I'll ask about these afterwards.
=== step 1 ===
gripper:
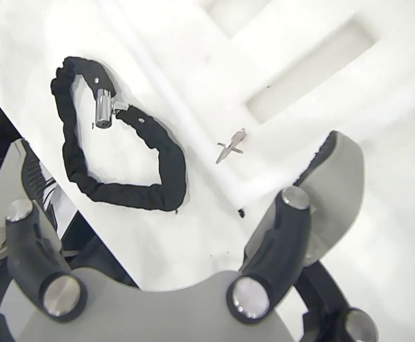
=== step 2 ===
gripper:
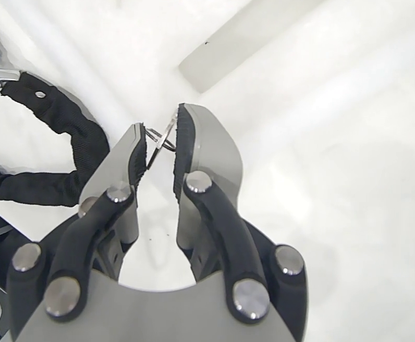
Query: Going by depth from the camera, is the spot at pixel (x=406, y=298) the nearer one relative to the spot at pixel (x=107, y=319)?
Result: No
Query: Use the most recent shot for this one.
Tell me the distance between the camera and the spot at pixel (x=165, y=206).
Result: ~23.0 cm
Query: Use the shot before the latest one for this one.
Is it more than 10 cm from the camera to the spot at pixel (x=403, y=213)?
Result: Yes
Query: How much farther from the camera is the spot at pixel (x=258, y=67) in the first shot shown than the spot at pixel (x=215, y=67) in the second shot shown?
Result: 5.3 cm
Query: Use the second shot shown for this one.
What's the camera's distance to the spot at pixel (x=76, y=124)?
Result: ~18.2 cm
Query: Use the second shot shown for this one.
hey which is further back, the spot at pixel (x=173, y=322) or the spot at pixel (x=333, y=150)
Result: The spot at pixel (x=333, y=150)
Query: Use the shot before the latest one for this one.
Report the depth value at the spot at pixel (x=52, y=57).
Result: ~32.0 cm
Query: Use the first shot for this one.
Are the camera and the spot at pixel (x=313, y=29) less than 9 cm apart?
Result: No
